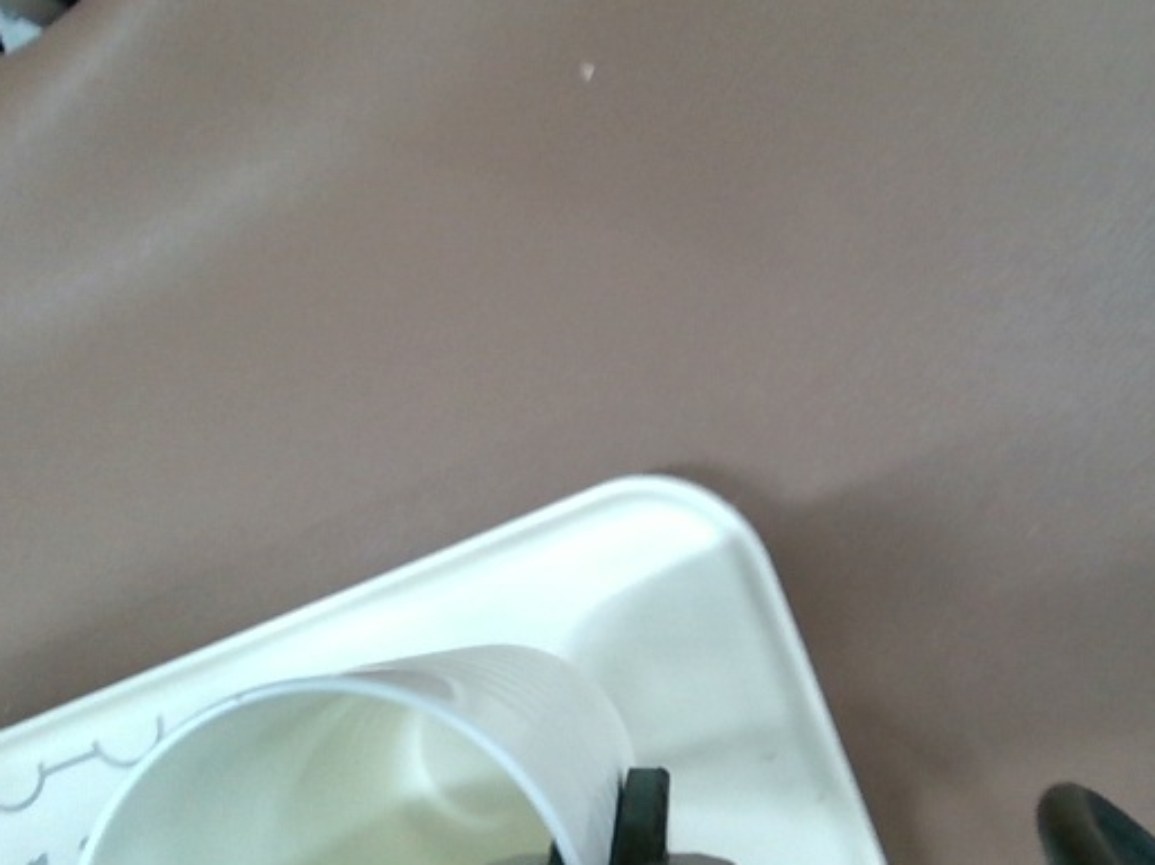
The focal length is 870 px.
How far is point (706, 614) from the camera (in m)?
0.226
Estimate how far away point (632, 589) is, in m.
0.231
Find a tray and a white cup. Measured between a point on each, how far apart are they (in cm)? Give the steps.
Tray: pixel (637, 578), depth: about 23.0 cm
White cup: pixel (313, 791), depth: about 15.4 cm
Gap across the image: about 6.3 cm
Depth gap = 23.0 - 15.4 = 7.6 cm
Straight-line distance = sqrt(gap across the image^2 + depth gap^2) = sqrt(6.3^2 + 7.6^2) = 9.9 cm
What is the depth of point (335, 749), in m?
0.159
